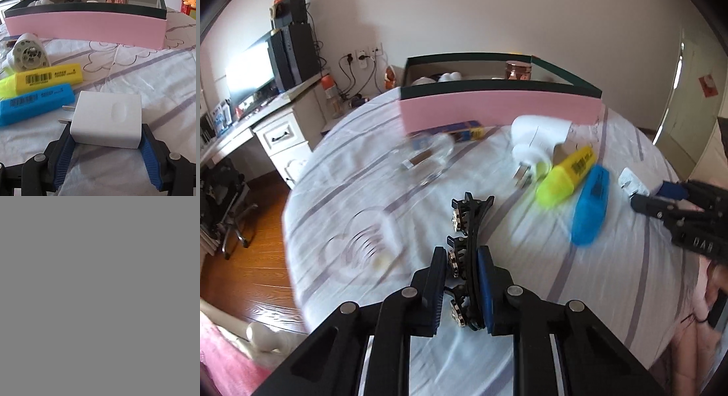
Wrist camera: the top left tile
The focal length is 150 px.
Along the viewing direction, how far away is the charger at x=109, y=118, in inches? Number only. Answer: 4.1
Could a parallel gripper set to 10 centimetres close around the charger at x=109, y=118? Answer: Yes
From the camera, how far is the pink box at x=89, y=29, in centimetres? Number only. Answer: 20.5
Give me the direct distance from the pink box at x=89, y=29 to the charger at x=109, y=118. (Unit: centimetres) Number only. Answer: 14.8
